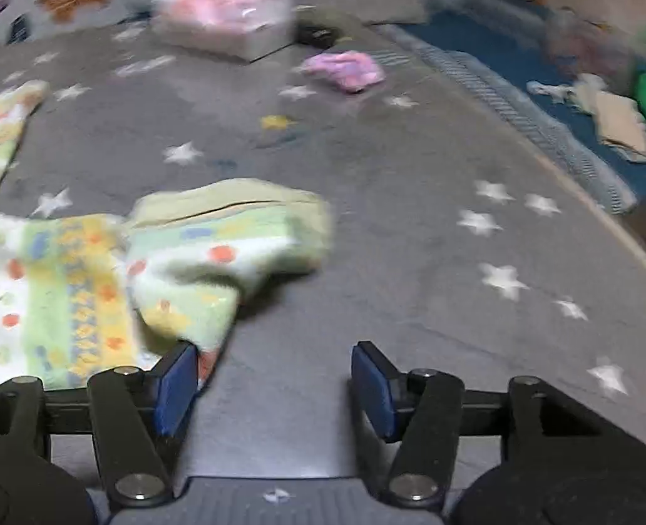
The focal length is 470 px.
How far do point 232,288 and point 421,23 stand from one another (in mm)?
1974

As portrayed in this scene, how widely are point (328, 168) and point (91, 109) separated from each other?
0.20 metres

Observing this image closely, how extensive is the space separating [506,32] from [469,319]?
1993mm

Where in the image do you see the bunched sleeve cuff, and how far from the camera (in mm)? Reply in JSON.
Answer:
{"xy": [226, 237], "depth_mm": 181}

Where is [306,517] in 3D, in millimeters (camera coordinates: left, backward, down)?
(1, -53, 32)

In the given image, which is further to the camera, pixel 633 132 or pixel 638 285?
pixel 633 132

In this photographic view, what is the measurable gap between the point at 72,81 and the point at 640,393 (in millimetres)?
486

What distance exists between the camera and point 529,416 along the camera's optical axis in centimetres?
7.7

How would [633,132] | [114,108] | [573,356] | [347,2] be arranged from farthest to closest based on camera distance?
[347,2] → [633,132] → [114,108] → [573,356]

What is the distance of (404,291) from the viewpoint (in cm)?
22.0

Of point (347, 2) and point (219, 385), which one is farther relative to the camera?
point (347, 2)

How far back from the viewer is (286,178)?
0.905 feet

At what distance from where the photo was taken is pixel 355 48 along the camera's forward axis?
47.0cm

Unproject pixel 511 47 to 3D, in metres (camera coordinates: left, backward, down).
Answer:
(-0.784, -1.636, -0.851)

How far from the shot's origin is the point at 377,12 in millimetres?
1721

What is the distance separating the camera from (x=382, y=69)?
0.43 meters

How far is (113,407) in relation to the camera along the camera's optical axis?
7.8 centimetres

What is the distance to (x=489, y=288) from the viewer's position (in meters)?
0.23
